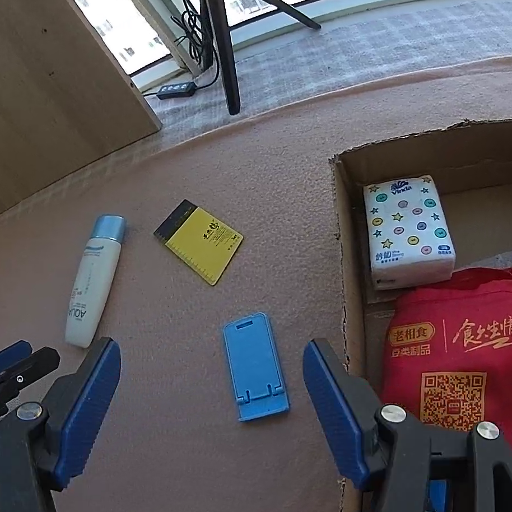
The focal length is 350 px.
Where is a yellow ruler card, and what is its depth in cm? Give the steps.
Location: (191, 232)
Edge pixels: (183, 259), (218, 219)
Size in the image = sqrt((218 - 183)**2 + (259 - 219)**2) = 53 px
Physical size ~ 4.9 cm
Distance = focal length * physical size / size in the image = 350 * 4.9 / 53 = 32.4 cm
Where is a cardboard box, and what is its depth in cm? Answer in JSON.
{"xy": [471, 162], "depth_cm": 18.8}
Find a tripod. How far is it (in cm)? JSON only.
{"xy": [213, 13], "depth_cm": 31.5}
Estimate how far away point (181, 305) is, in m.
0.30
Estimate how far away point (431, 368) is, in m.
0.14
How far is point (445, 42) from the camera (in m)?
0.28
